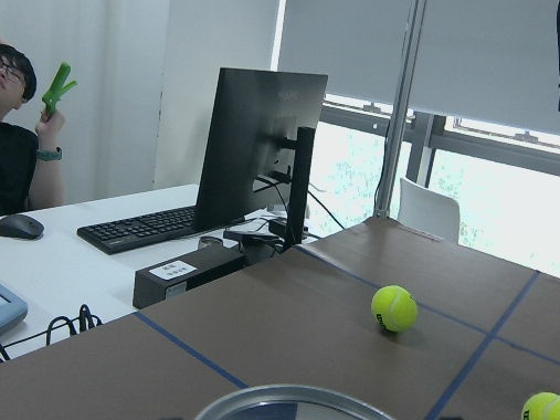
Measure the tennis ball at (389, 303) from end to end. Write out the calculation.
Physical size ≈ 6.9 cm
Edges: (377, 291), (411, 325)
Size in the image = sqrt((411 - 377)^2 + (325 - 291)^2) = 48 px
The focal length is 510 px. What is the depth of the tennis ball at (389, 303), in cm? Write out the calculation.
Distance from the camera = focal length * physical size / size in the image = 510 * 6.9 / 48 = 73.3 cm
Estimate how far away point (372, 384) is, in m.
0.652
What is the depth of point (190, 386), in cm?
59.7
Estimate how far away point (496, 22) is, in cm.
233.6
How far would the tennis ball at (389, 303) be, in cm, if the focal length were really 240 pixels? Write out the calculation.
Distance from the camera = focal length * physical size / size in the image = 240 * 6.9 / 48 = 34.5 cm
